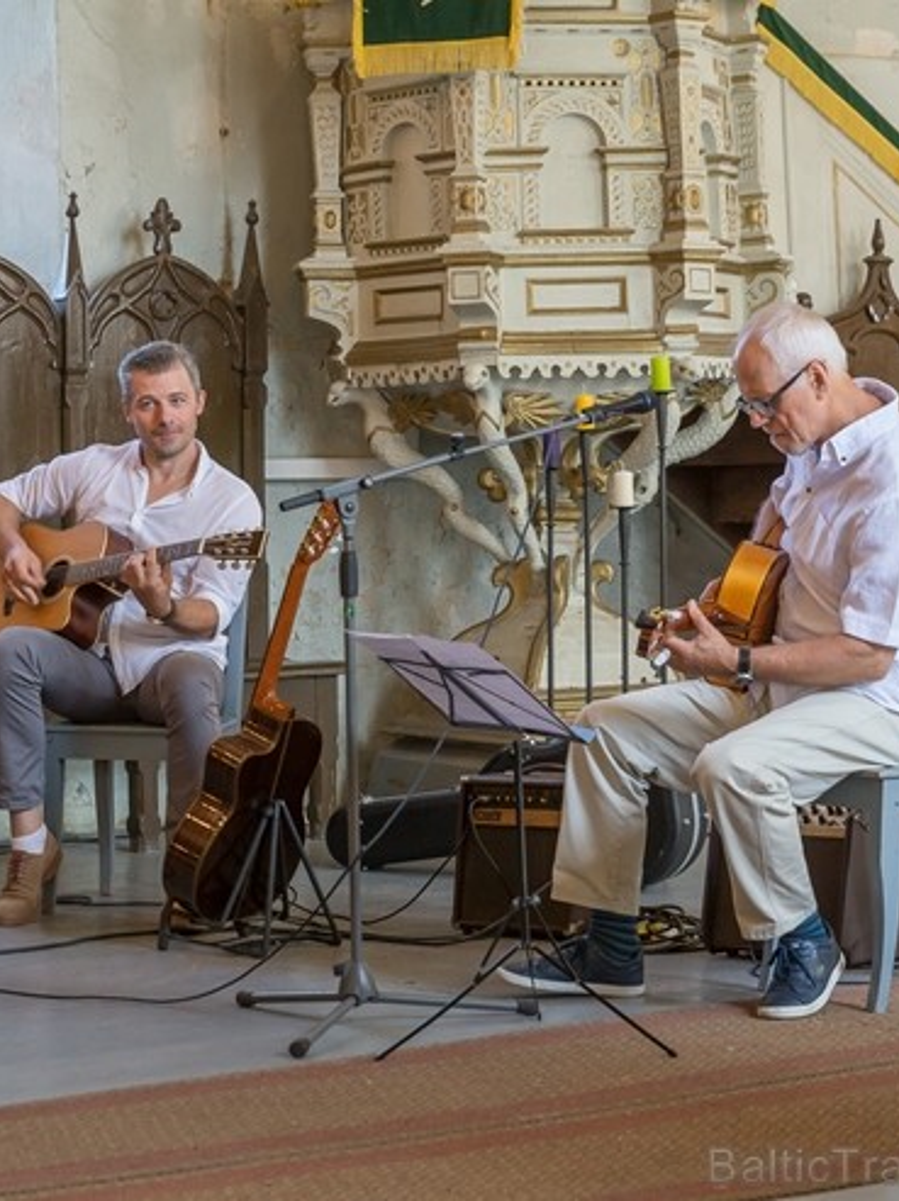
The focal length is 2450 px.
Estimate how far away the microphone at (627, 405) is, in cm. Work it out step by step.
Edge pixels: (588, 410), (658, 401)
True size across the line of sight ≈ 13.8 cm
Apparent size = √((658 - 588)² + (410 - 401)²) = 71 px
Distance from the camera = focal length × true size / apparent size = 2450 × 13.8 / 71 = 476.2 cm
